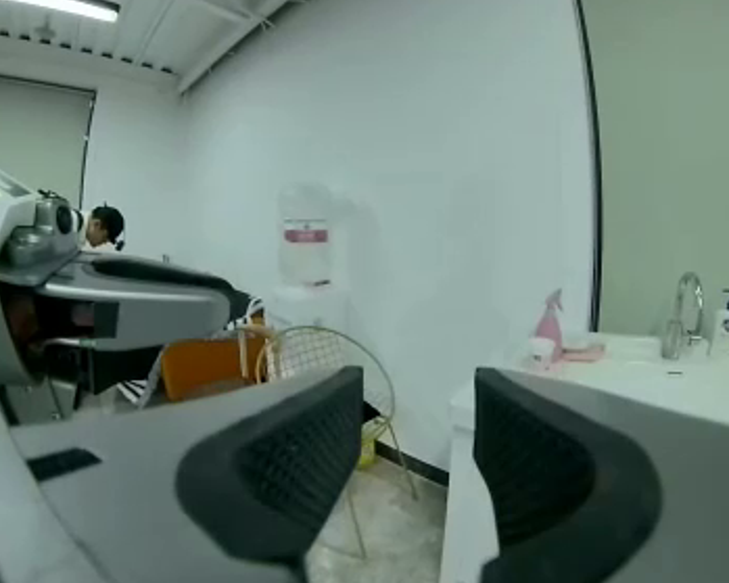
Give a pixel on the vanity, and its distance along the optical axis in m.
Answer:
(684, 393), 0.62 m
